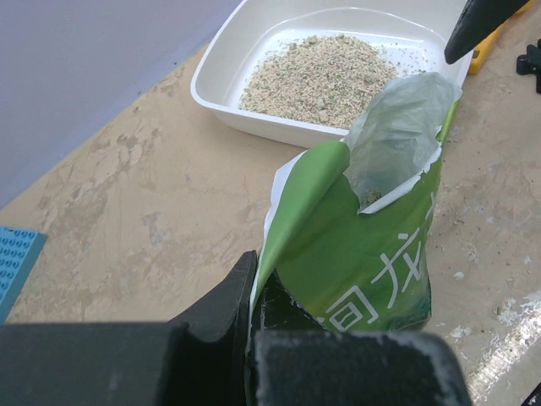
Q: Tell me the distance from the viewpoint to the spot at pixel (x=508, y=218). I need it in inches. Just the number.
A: 14.4
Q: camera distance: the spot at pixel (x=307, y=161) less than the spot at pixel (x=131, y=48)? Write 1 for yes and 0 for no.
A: 1
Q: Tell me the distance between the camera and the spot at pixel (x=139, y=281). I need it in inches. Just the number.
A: 17.7
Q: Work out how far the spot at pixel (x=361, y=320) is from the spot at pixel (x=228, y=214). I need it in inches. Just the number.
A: 11.8
